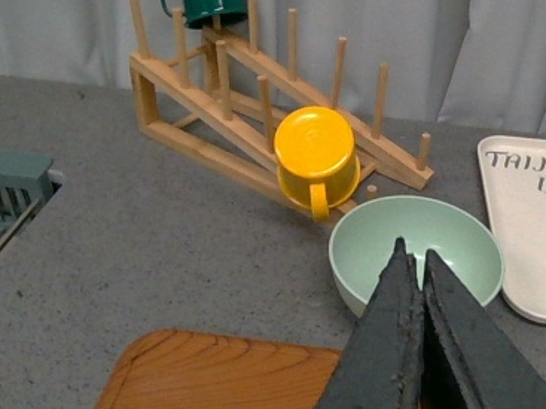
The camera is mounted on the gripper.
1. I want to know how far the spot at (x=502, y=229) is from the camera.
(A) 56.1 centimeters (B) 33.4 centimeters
(A) 56.1 centimeters
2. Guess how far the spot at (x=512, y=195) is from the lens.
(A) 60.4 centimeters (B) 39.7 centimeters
(A) 60.4 centimeters
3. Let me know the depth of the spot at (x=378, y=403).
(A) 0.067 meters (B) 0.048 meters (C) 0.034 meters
(A) 0.067 meters
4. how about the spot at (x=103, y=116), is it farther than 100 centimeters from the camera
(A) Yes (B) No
(B) No
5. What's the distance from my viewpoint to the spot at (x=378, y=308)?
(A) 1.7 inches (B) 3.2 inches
(B) 3.2 inches
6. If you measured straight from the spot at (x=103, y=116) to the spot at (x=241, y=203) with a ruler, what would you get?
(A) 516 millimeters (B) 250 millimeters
(B) 250 millimeters
